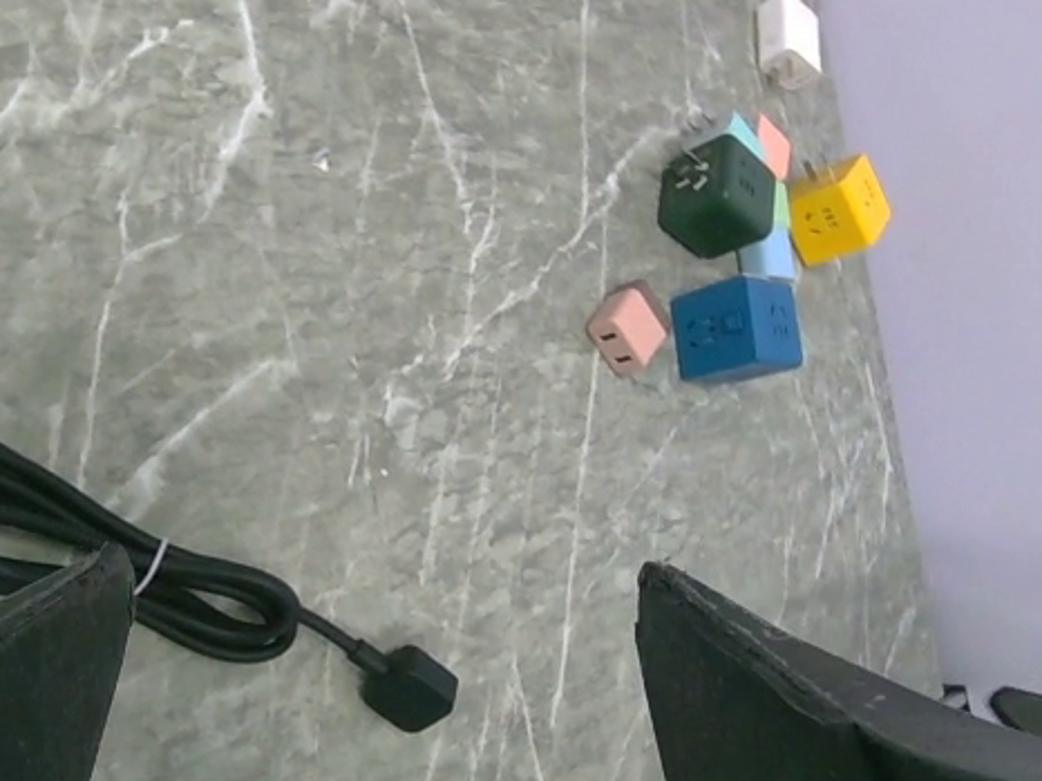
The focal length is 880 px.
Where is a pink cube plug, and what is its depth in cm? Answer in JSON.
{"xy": [627, 327], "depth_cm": 53.6}
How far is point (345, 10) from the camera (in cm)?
46.5
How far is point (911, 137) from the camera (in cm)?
79.6
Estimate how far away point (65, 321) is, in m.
0.35
